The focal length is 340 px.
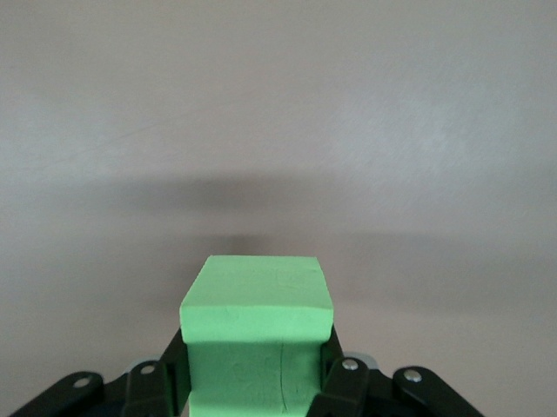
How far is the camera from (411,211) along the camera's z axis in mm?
271

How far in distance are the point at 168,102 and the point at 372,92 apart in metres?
0.164

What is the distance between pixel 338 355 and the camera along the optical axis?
0.402 feet

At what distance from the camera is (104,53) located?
0.893ft

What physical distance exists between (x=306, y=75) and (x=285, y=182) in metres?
0.085

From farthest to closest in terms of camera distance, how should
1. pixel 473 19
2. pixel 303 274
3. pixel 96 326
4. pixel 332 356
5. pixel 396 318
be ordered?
1. pixel 96 326
2. pixel 396 318
3. pixel 473 19
4. pixel 303 274
5. pixel 332 356

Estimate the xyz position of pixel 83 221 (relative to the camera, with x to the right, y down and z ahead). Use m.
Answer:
(-0.175, 0.011, 0.297)

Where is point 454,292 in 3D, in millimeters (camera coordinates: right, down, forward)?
(144, 68, 277)

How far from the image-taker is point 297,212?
280 millimetres

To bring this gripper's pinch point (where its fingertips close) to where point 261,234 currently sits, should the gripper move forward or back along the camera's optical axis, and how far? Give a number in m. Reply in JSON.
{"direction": "forward", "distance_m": 0.122}

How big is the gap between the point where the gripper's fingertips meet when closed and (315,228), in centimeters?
13.1

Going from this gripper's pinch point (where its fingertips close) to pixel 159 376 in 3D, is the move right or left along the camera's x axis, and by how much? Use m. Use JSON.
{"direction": "left", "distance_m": 0.029}

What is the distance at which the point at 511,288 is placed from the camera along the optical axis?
0.893 feet

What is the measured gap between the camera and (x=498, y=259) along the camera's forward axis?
26.9cm

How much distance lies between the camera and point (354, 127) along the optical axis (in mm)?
265

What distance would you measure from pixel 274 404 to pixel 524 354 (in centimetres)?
25.6

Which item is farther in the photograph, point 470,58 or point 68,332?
point 68,332

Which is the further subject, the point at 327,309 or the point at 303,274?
the point at 303,274

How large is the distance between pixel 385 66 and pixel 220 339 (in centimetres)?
22.7

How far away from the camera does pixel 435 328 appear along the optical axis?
282mm

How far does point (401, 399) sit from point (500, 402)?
0.865ft

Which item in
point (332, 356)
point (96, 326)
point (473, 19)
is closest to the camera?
point (332, 356)

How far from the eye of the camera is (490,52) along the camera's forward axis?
24.6 cm

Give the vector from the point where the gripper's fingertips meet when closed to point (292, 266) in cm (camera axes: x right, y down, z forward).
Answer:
(1.7, -3.2, 0.2)

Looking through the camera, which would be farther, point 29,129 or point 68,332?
point 68,332

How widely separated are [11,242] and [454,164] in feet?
1.282

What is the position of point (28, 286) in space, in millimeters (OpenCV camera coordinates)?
(-236, 72, 312)
